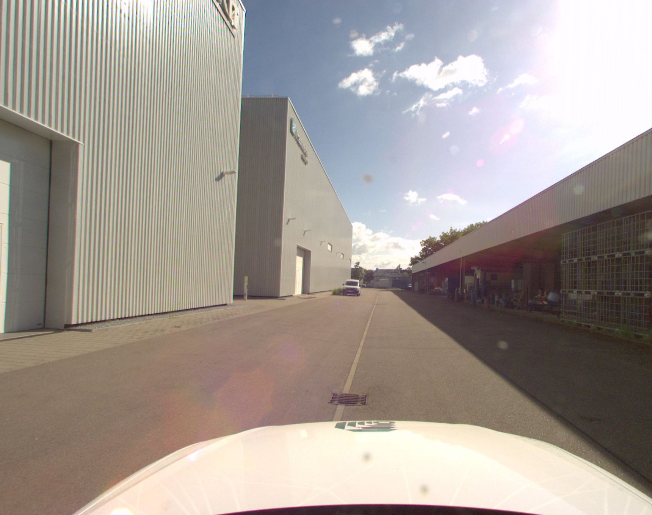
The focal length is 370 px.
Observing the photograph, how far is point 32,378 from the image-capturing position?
5255mm

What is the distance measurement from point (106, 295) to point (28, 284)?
166cm

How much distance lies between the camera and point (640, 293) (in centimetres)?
977

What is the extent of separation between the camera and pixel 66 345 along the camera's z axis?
754cm

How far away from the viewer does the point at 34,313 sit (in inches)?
355

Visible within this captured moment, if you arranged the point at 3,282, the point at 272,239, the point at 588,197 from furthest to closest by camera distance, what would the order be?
the point at 272,239 > the point at 588,197 > the point at 3,282

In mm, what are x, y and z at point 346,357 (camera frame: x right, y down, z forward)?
(455, 2091, 7585)

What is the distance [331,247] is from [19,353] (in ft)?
154

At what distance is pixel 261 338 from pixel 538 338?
7542 millimetres

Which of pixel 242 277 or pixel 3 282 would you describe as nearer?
pixel 3 282

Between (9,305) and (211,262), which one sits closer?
(9,305)

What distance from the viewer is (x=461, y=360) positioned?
6885 mm

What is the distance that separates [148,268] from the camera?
1198 centimetres

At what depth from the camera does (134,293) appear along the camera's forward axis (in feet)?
37.0

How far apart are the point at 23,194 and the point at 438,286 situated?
160 feet

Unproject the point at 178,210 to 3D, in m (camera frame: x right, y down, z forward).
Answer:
(-5.12, -1.60, 13.65)

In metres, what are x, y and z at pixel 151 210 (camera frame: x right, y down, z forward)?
(-5.35, -1.40, 12.13)

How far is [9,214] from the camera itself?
848cm

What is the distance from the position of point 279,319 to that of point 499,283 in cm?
2516

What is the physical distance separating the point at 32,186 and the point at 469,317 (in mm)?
15566

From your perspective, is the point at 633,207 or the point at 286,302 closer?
the point at 633,207

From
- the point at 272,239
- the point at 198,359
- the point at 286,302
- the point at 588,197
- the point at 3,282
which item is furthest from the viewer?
the point at 272,239

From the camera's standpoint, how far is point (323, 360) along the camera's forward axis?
7248mm
